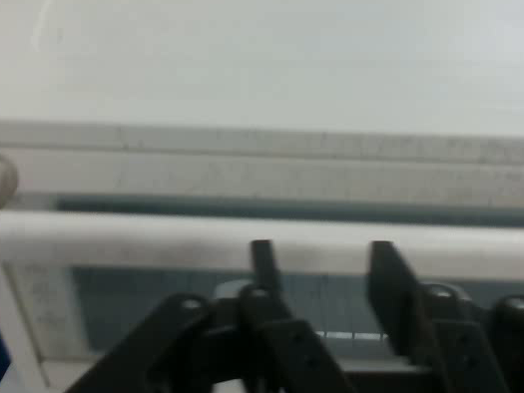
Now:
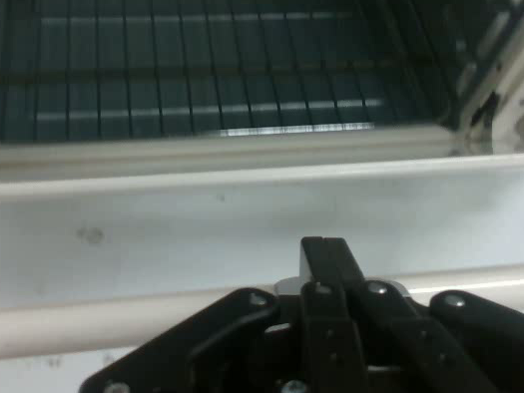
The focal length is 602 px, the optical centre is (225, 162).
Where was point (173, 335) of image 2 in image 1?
on the gripper
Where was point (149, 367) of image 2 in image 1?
on the gripper
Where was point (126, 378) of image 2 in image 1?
on the gripper
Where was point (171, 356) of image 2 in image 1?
on the gripper
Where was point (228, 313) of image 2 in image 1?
on the gripper
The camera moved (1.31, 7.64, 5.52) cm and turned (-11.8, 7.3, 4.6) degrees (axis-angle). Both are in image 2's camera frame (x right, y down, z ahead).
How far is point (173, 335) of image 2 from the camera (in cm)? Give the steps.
Match in image 1: it moves with the camera, so can't triangulate
Depth by eye ≈ 11.9 cm
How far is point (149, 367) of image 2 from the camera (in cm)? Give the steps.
Match in image 1: it moves with the camera, so can't triangulate
Depth by eye ≈ 10.9 cm
